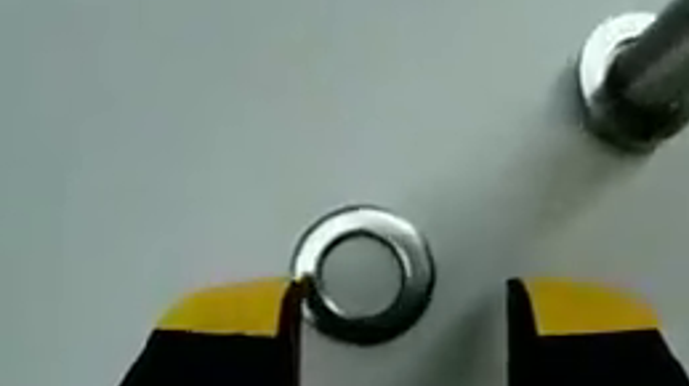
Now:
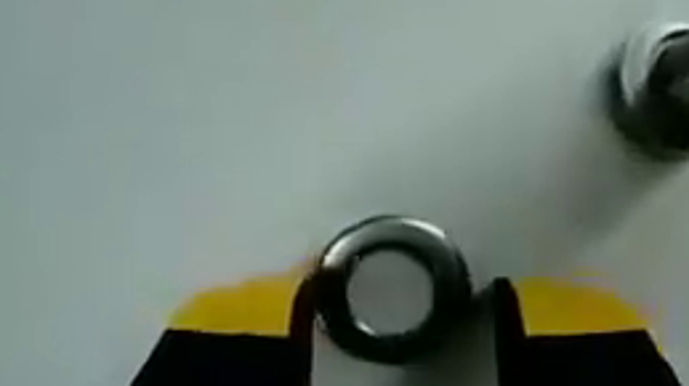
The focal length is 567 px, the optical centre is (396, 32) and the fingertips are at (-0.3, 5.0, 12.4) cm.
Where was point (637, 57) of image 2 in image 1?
[595, 58]
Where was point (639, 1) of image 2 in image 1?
[599, 11]
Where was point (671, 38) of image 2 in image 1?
[627, 41]
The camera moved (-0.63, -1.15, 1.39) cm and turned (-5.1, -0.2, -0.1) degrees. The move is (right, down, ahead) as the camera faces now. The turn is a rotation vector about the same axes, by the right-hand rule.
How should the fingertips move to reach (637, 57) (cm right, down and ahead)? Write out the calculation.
Same point in image 1: (595, 58)
Lens distortion: large, but it has little effect on this depth
Corrected for the turn = (595, 58) rotated by (5.1, 0.2, 0.1) degrees = (597, 8)
Shift in y = 8 − 57 = -49 px
Pixels from centre = 8 − 32 = -24 px
Depth = (focal length × move down − pixels from centre × move ahead) ÷ shift = (567 × (-1.15) − (-24) × 1.39) ÷ (-49) = (-652.05 − (-33.36)) ÷ (-49) = -618.69 ÷ (-49) = 12.6 cm
Right of the camera ≈ 5.7 cm
Down from the camera ≈ 0.6 cm
Offset = (right, down, depth) − fingertips = (5.7, 0.6, 12.6) − (-0.3, 5.0, 12.4) = (6.0, -4.4, 0.2) cm
Would the fingertips close on that exact spot? no
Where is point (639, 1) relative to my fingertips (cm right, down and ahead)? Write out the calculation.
Same point in image 1: (599, 11)
Lens distortion: large, but it has little effect on this depth
Corrected for the turn = (599, 11) rotated by (5.1, 0.2, 0.1) degrees = (603, -40)
Shift in y = -40 − 1 = -41 px
Pixels from centre = -40 − 32 = -72 px
Depth = (focal length × move down − pixels from centre × move ahead) ÷ shift = (567 × (-1.15) − (-72) × 1.39) ÷ (-41) = (-652.05 − (-100.08)) ÷ (-41) = -551.97 ÷ (-41) = 13.5 cm
Right of the camera ≈ 6.2 cm
Down from the camera ≈ -0.8 cm
Offset = (right, down, depth) − fingertips = (6.2, -0.8, 13.5) − (-0.3, 5.0, 12.4) = (6.5, -5.8, 1.1) cm
Would the fingertips close on that exact spot? no
